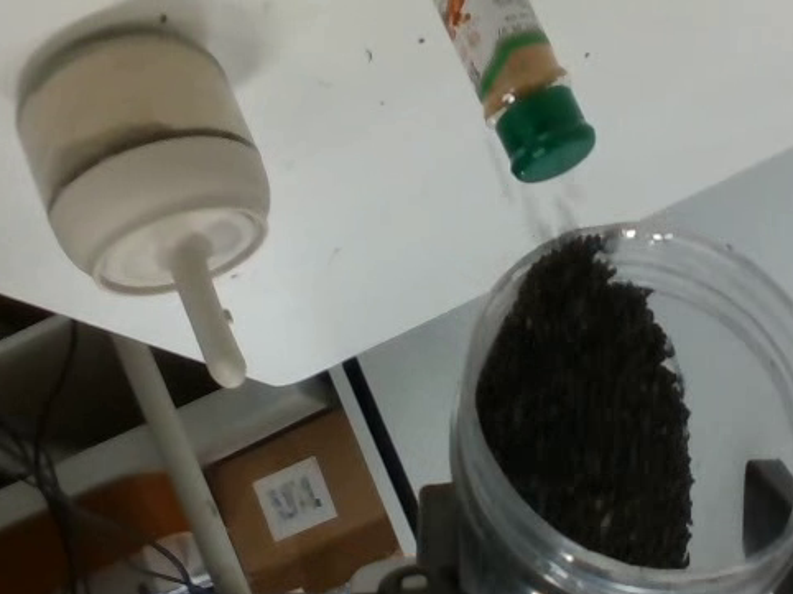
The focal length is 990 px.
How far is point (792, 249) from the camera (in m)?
1.052
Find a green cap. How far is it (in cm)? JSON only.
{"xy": [545, 132], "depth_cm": 38.3}
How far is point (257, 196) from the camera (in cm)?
37.7
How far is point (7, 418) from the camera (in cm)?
149.5
